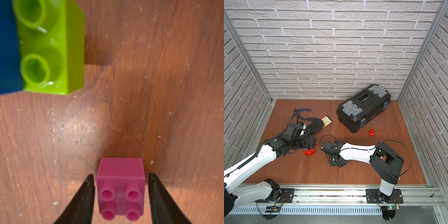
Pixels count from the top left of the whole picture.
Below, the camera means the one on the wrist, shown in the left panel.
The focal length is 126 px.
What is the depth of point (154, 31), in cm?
7.6
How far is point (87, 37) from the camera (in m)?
0.078
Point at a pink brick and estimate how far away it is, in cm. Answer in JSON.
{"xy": [120, 191], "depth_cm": 8.4}
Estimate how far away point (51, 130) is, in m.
0.095
